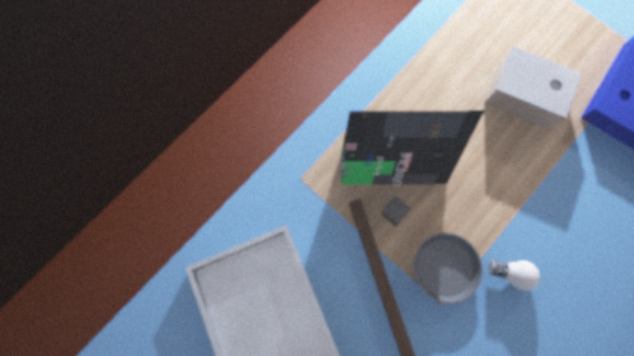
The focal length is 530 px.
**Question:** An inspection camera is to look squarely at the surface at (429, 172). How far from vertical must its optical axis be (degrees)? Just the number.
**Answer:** 76

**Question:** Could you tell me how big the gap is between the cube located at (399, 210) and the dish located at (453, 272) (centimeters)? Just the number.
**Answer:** 3

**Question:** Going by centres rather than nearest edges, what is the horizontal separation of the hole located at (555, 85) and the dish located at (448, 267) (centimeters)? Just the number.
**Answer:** 23

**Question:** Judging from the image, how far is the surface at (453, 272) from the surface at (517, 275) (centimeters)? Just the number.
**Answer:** 6

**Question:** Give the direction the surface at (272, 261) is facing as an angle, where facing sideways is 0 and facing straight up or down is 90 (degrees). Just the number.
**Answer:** 90

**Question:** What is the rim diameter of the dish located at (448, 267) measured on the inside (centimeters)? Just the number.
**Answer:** 7

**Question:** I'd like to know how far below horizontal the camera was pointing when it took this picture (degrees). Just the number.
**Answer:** 78

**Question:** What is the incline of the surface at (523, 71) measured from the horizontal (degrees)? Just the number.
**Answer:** 0

